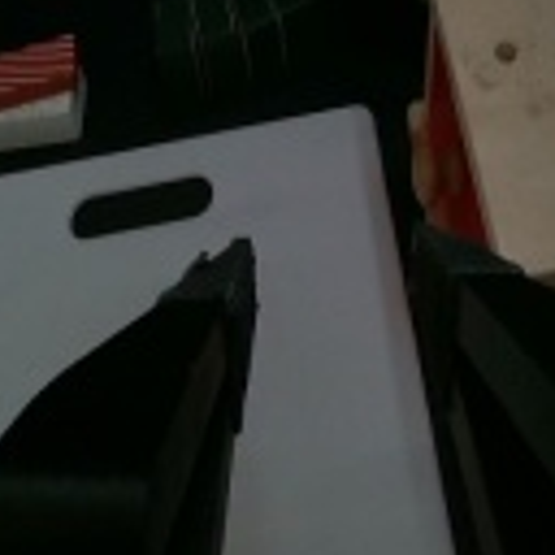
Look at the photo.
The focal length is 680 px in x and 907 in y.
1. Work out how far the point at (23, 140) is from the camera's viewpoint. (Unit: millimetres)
379 mm
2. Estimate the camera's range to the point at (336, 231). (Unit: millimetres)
333 mm
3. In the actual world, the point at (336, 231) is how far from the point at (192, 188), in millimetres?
78 mm
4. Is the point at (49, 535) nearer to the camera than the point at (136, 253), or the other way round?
the point at (49, 535)
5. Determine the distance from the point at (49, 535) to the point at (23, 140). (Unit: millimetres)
337 mm
